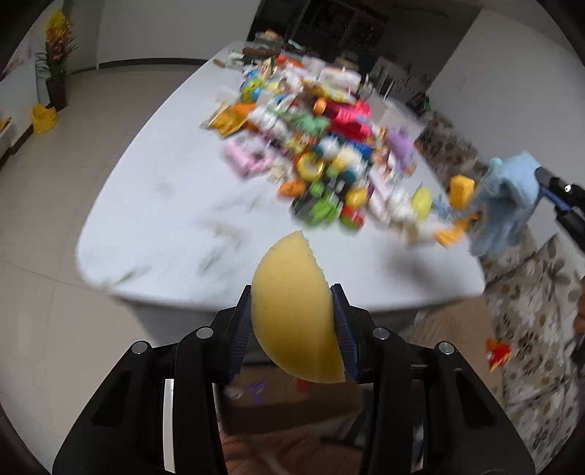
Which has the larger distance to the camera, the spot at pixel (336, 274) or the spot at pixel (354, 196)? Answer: spot at pixel (354, 196)
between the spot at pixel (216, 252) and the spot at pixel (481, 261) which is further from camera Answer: spot at pixel (481, 261)
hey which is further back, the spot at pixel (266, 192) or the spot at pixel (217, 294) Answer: spot at pixel (266, 192)
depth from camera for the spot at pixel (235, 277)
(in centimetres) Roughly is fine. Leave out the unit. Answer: 23
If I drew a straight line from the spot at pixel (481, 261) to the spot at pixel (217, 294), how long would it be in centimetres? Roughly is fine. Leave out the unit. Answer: 162
